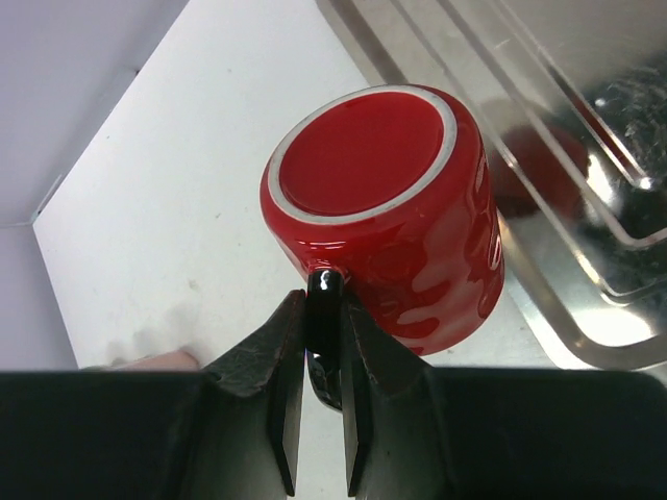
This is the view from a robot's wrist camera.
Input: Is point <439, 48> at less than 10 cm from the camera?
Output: no
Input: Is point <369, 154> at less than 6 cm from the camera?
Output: no
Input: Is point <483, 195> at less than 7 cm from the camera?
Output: no
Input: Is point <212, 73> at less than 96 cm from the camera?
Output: yes
